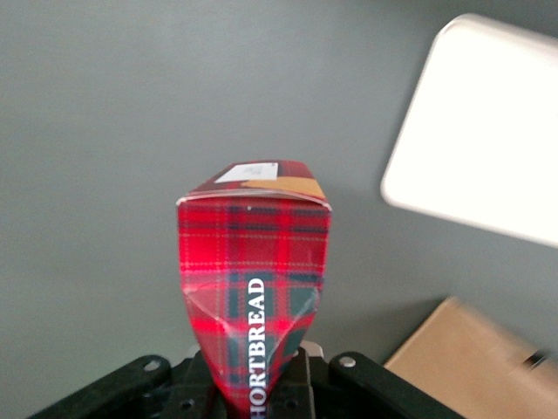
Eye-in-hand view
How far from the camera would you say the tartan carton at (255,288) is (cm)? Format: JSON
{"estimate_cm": 8.0}
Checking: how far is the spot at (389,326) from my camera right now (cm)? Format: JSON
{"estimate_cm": 60.5}
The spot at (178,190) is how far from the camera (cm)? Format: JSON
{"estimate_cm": 51.1}
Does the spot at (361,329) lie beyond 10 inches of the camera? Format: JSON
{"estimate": true}
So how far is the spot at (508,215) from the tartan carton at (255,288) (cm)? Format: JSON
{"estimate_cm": 58.9}
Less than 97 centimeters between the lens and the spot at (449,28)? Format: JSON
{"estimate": true}
